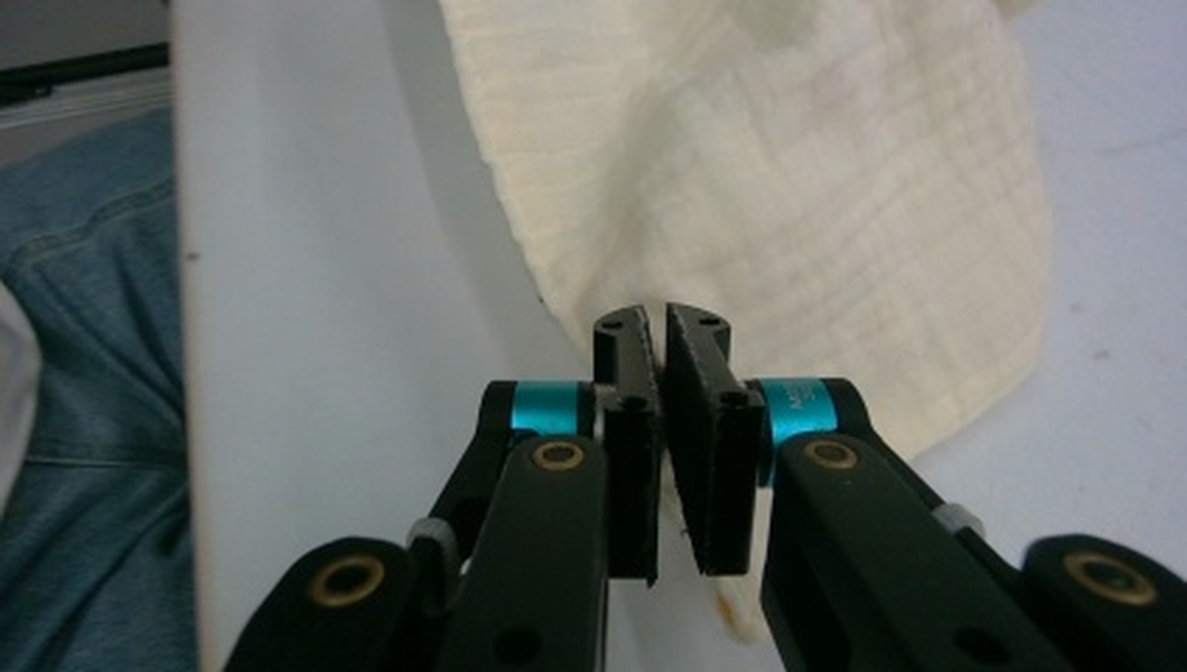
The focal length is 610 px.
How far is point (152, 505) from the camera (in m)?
0.263
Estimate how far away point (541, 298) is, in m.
0.162
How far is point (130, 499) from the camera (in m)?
0.256
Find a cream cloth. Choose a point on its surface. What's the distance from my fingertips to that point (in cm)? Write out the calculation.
Where the fingertips would meet: at (640, 370), depth ≈ 11.2 cm
Cream cloth: at (760, 155), depth ≈ 16.6 cm
Forward = object depth - fingertip depth = 16.6 - 11.2 = 5.4 cm
Right of the fingertips ≈ 3.7 cm
Down from the fingertips ≈ -5.6 cm
Total distance = sqrt(forward^2 + right^2 + down^2) = sqrt(5.4^2 + 3.7^2 + (-5.6)^2) = 8.6 cm
